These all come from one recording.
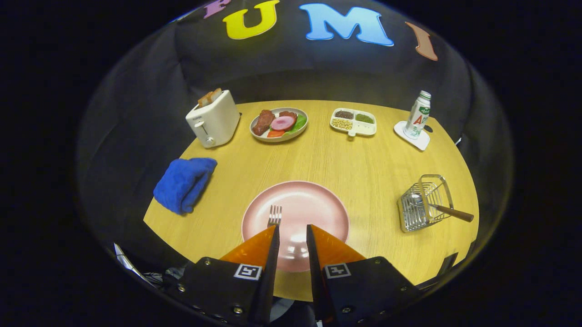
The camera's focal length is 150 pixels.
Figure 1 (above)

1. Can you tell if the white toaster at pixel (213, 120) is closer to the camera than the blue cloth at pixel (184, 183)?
No
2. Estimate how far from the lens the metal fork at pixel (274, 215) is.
Around 27.9 centimetres
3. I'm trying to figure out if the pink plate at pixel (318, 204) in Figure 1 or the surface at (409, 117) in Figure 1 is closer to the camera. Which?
The pink plate at pixel (318, 204) in Figure 1
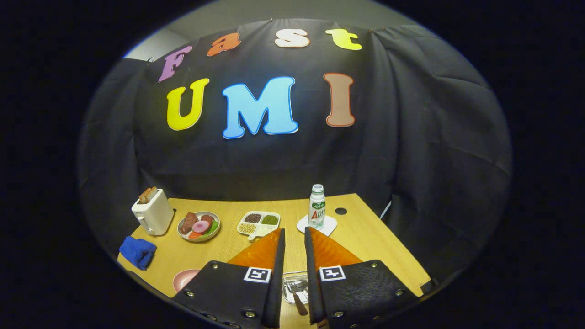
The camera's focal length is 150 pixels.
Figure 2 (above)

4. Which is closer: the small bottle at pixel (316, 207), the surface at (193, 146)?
The small bottle at pixel (316, 207)
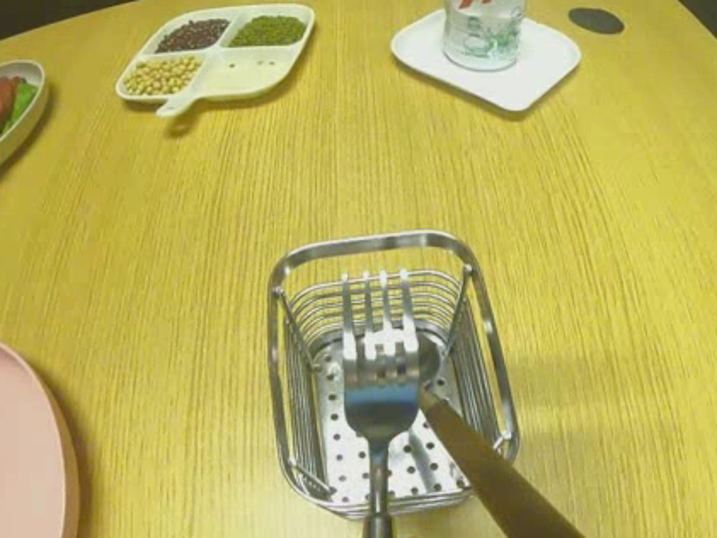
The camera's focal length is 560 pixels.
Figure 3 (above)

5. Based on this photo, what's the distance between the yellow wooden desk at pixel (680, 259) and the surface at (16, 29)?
Around 82.2 centimetres
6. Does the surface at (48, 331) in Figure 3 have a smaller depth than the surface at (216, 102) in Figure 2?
Yes
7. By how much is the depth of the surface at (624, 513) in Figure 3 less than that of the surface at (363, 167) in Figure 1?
12.1 centimetres
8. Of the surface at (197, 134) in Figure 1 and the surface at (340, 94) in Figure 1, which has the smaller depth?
The surface at (197, 134) in Figure 1
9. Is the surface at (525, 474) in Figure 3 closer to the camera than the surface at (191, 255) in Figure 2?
Yes
